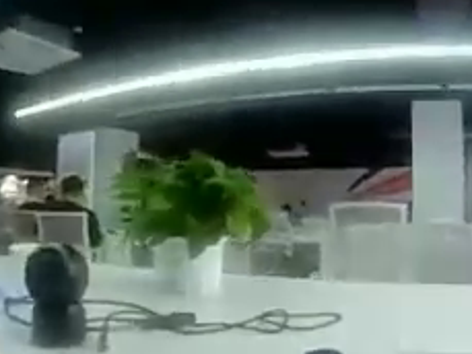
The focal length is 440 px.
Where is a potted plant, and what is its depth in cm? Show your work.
Location: (194, 202)
Edge pixels: (151, 248), (221, 164)
Span in pixels = √((221 − 151)² + (248 − 164)²) = 109 px
Physical span ≈ 23.3 cm
Distance = focal length × physical span ÷ span in pixels = 440 × 23.3 ÷ 109 = 94.1 cm
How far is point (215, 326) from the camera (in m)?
0.67
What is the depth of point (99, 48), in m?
3.58
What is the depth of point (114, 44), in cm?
356.8
